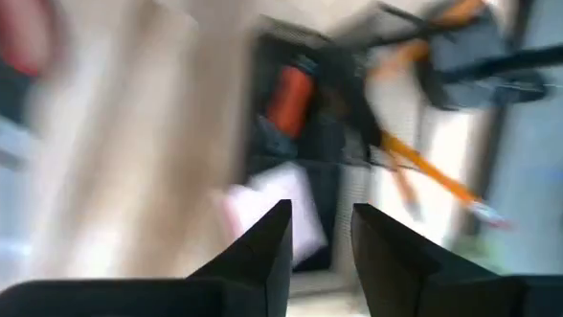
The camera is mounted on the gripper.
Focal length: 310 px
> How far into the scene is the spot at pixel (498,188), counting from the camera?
About 15.4 inches
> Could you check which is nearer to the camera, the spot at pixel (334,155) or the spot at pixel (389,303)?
The spot at pixel (389,303)
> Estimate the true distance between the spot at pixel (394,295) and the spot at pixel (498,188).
About 16.3 inches
